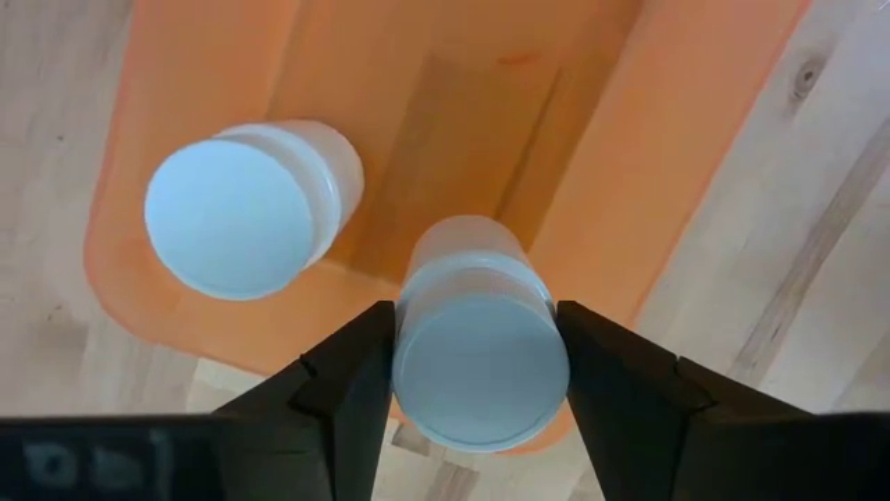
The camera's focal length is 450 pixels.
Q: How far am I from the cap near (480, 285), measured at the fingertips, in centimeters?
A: Approximately 1.6cm
